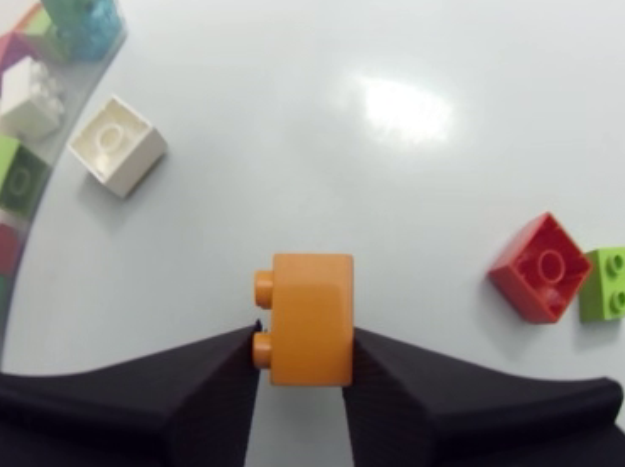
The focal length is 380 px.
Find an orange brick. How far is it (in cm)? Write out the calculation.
Location: (307, 303)
Opposite edges: (303, 254), (303, 384)
Span in the image = 384 - 254 = 130 px
Actual span ≈ 3.3 cm
Distance from the camera = focal length · actual span / span in the image = 380 · 3.3 / 130 = 9.6 cm
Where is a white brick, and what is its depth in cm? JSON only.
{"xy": [117, 142], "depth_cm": 14.6}
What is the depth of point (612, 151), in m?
0.159
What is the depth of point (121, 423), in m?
0.037
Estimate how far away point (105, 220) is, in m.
0.158
